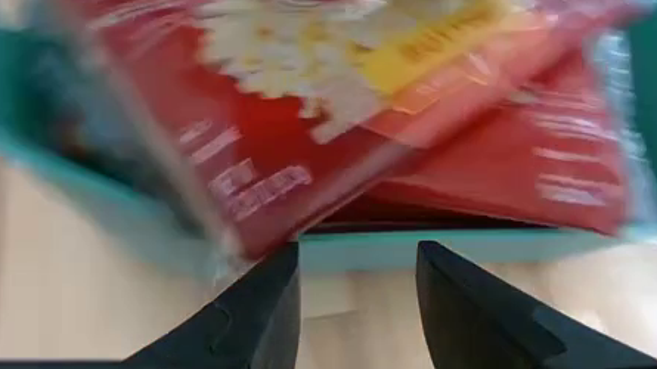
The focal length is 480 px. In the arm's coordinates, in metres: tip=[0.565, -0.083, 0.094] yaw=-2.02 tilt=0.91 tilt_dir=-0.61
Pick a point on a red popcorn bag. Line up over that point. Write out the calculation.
Red popcorn bag: at (297, 64)
Going straight down, the gripper lands at: (296, 341)
Gap right in the image ≈ -0.019 m
Gap up in the image ≈ 0.048 m
Image right, in the arm's axes = (cos(yaw), sin(yaw)) = (cos(-2.02), sin(-2.02)) = (-0.434, -0.901)
Image up, in the arm's axes = (-sin(yaw), cos(yaw)) = (0.901, -0.434)
Move = gap right × image right + gap up × image up = -0.019 × (-0.434, -0.901) + 0.048 × (0.901, -0.434) = (0.051, -0.004) m
Target = tip + move = (0.565, -0.083) + (0.051, -0.004) = (0.616, -0.087) m
Distance to move = √(0.051² + (-0.004)²) = 0.051 m
Lined up to begin with (within 0.02 m)? 0.051 ≥ 0.02, so no
